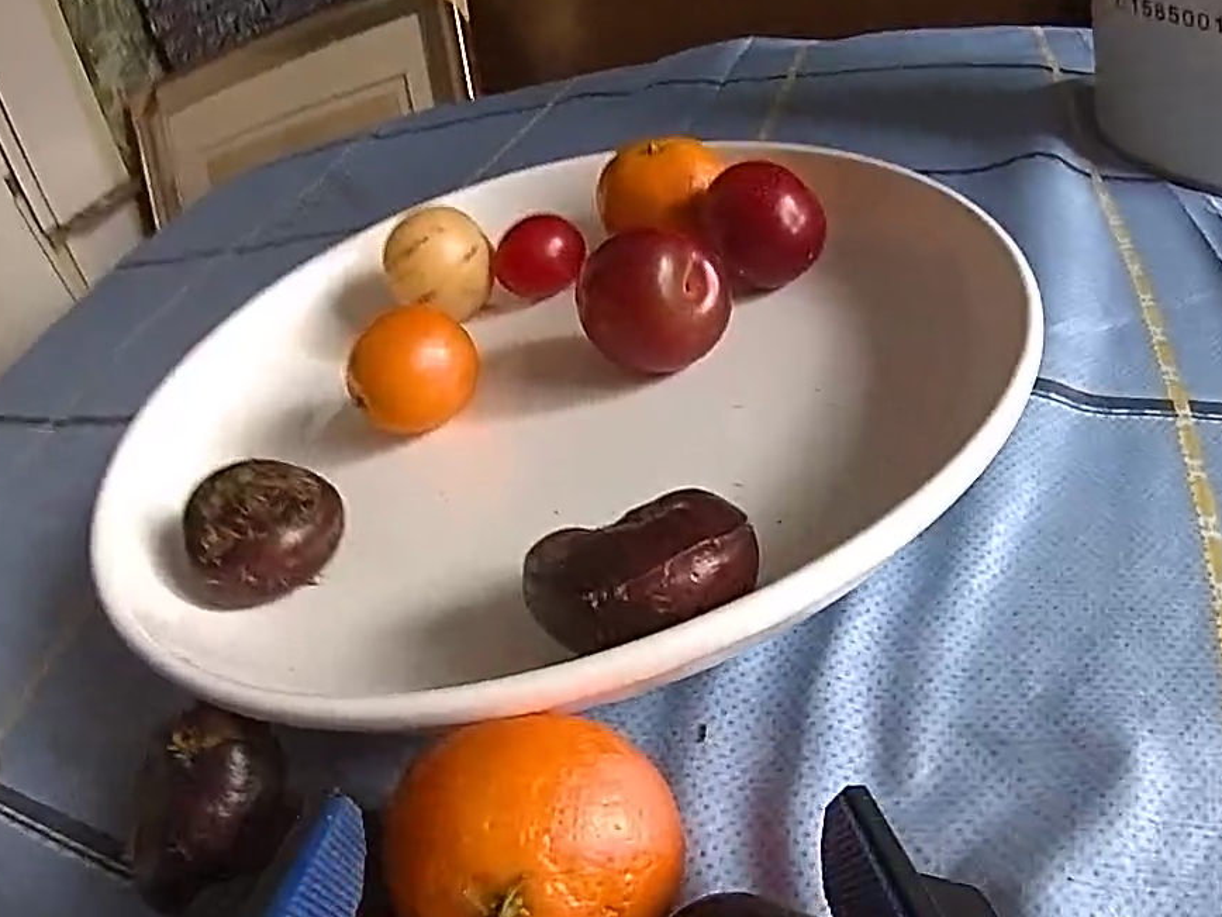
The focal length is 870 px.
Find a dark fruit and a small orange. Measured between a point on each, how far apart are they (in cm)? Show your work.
Dark fruit: at (672, 558), depth ~ 14.7 cm
Small orange: at (414, 368), depth ~ 22.3 cm
Gap across the image ~ 8.1 cm
Depth gap = 22.3 - 14.7 = 7.6 cm
Distance = sqrt(gap across the image**2 + depth gap**2) = sqrt(8.1**2 + 7.6**2) = 11.1 cm
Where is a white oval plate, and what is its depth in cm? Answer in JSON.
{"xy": [859, 393], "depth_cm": 20.7}
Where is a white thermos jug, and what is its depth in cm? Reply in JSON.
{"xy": [1180, 11], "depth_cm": 22.2}
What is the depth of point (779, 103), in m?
0.412
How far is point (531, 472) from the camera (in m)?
0.220
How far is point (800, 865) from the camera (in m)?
0.136
